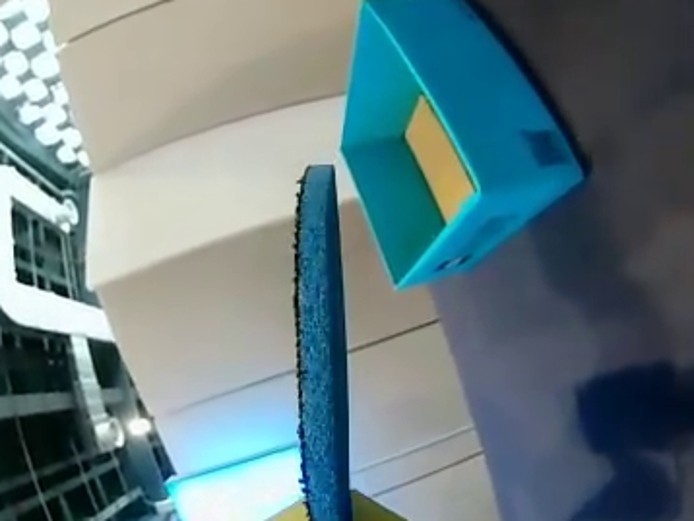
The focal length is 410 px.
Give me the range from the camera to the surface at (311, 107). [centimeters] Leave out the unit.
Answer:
213.0
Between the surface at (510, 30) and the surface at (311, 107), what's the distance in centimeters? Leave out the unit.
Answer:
185.6
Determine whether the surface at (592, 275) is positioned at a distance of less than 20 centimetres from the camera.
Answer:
No.
